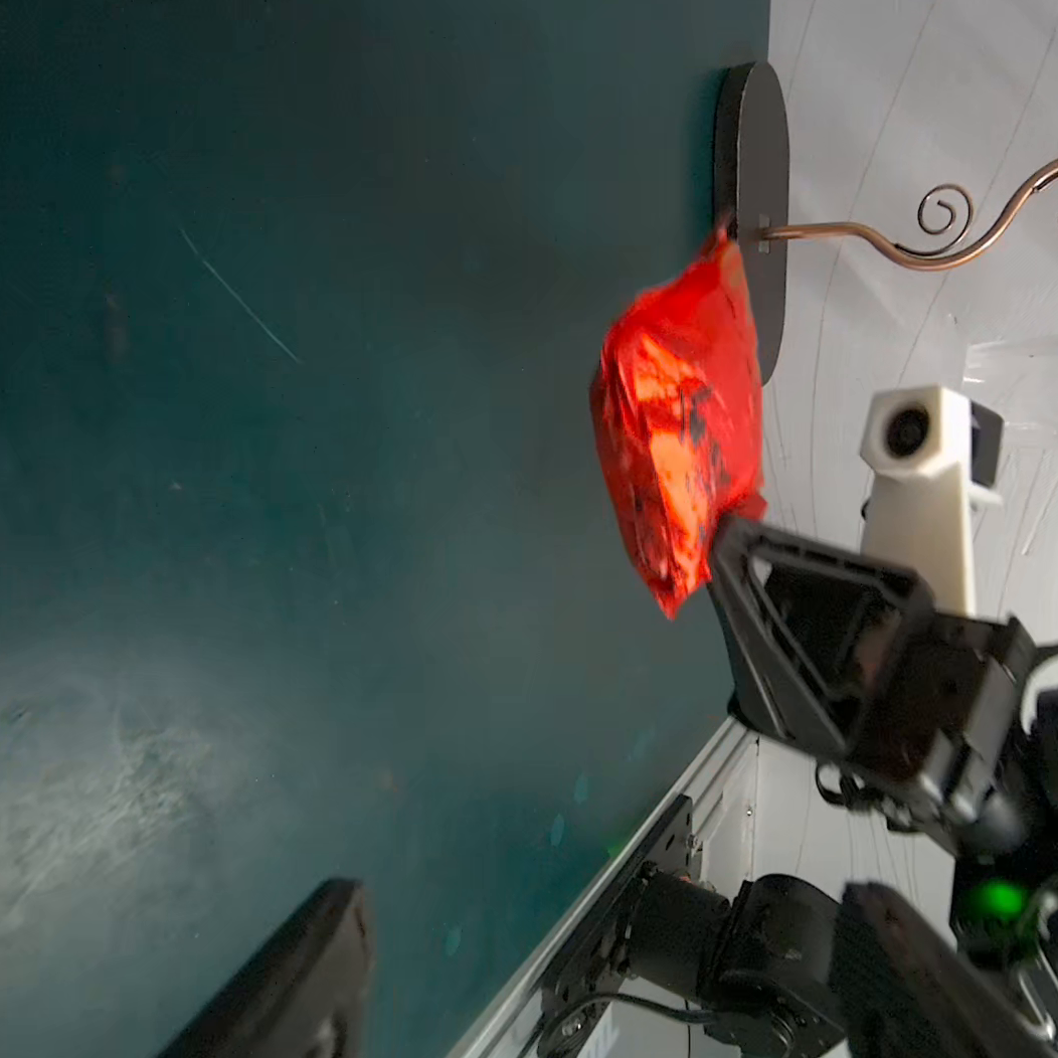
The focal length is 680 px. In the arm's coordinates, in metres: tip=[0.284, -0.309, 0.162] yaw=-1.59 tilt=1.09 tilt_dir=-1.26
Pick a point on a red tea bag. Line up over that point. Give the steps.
Red tea bag: at (675, 389)
Spot straight below the gripper: (76, 705)
Gap right in the image ≈ 0.098 m
Gap up in the image ≈ 0.072 m
Image right, in the arm's axes = (cos(yaw), sin(yaw)) = (cos(-1.59), sin(-1.59)) = (-0.019, -1.000)
Image up, in the arm's axes = (-sin(yaw), cos(yaw)) = (1.000, -0.019)
Move = gap right × image right + gap up × image up = 0.098 × (-0.019, -1.000) + 0.072 × (1.000, -0.019) = (0.070, -0.099) m
Target = tip + move = (0.284, -0.309) + (0.070, -0.099) = (0.354, -0.408) m
Length of the move = √(0.070² + (-0.099)²) = 0.121 m
Already lined up (within 0.02 m)? 0.121 ≥ 0.02, so no
